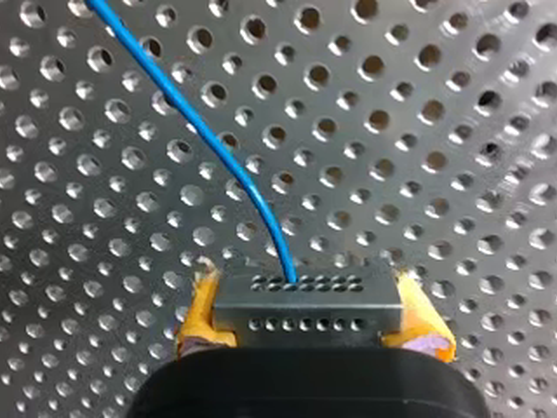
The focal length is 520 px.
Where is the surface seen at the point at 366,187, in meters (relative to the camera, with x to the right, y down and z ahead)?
(0.036, -0.009, 0.212)

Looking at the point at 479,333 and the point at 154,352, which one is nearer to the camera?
the point at 479,333

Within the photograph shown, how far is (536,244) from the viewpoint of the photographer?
0.214 meters

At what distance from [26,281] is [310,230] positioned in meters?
0.140

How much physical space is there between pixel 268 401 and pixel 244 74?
0.474 ft

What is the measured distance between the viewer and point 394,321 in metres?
0.118

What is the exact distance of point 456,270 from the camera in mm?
224

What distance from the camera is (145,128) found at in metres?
0.216

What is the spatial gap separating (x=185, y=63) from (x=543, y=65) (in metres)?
0.129

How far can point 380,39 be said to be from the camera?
0.187 metres

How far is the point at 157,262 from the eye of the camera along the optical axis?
0.241 m

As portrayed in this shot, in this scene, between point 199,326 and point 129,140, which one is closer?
point 199,326

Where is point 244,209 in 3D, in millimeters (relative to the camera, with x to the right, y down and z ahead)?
(-14, 0, 223)

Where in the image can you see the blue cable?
(206, 131)

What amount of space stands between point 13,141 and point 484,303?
8.38 inches

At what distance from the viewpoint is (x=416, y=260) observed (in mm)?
223

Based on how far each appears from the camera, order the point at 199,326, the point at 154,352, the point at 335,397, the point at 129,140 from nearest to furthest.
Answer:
the point at 335,397, the point at 199,326, the point at 129,140, the point at 154,352

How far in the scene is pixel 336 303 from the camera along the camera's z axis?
0.389ft

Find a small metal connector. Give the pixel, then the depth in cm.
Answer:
[310,305], 11.9 cm
